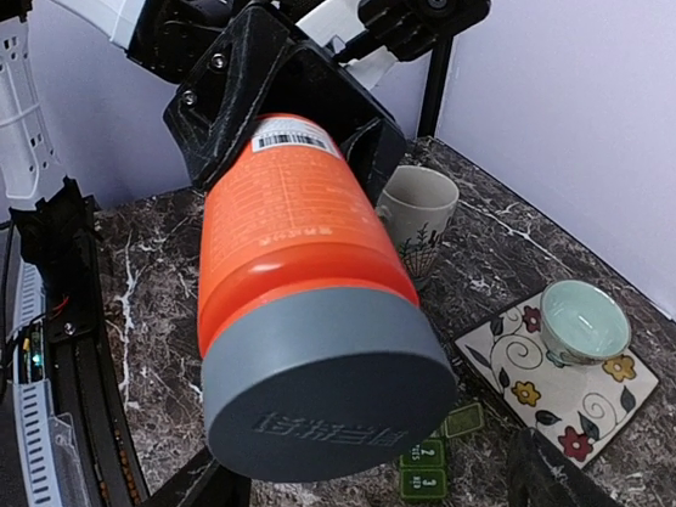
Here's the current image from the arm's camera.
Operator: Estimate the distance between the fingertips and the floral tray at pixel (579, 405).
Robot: 15.9 inches
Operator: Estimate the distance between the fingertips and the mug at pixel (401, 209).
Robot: 13.9 inches
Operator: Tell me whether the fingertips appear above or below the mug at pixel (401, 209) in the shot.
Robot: below
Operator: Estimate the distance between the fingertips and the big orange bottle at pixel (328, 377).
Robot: 1.7 inches
